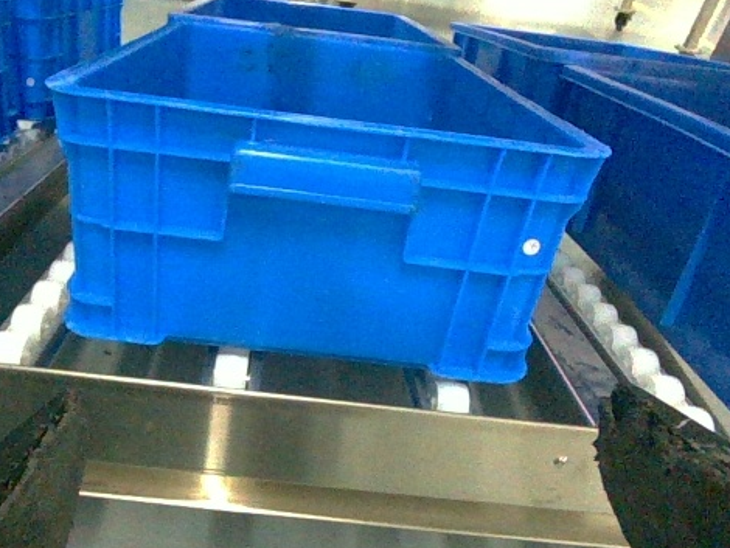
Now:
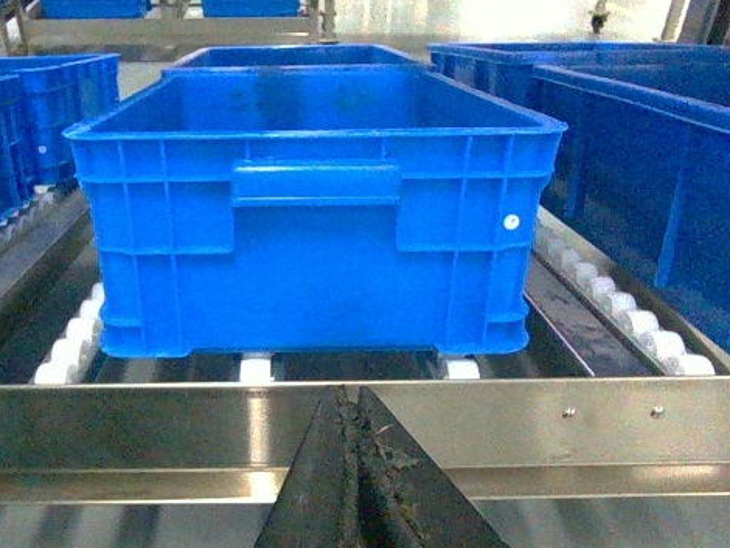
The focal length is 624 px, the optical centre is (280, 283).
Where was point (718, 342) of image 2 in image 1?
[720, 394]
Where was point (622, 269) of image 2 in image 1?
[625, 297]
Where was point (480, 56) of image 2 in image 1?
[507, 45]
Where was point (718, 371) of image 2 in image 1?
[718, 430]
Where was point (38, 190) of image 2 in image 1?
[21, 125]
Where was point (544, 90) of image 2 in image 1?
[572, 95]
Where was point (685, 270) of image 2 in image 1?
[698, 312]
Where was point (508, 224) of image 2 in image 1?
[528, 249]
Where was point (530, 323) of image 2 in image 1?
[531, 354]
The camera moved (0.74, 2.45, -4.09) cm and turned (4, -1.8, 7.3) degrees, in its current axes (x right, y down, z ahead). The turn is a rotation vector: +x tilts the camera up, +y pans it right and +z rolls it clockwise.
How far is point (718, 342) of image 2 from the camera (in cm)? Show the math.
Same point in image 1: (720, 394)
Lens distortion: small
Without the rotation = (720, 394) rotated by (-4, 1.8, -7.3) degrees = (769, 382)
Disparity in x = 769 - 718 = 51 px
Pixels from centre = 769 - 280 = 489 px
Depth = (focal length × move right - pixels from centre × move ahead) / disparity = (624 × 0.74 - 489 × (-4.09)) / 51 = (461.76 - (-2000.01)) / 51 = 2461.77 / 51 = 48.3 cm
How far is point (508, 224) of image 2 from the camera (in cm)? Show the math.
Same point in image 1: (528, 249)
Lens distortion: small
Without the rotation = (528, 249) rotated by (-4, 1.8, -7.3) degrees = (546, 260)
Disparity in x = 546 - 508 = 38 px
Pixels from centre = 546 - 280 = 266 px
Depth = (focal length × move right - pixels from centre × move ahead) / disparity = (624 × 0.74 - 266 × (-4.09)) / 38 = (461.76 - (-1087.94)) / 38 = 1549.7 / 38 = 40.8 cm
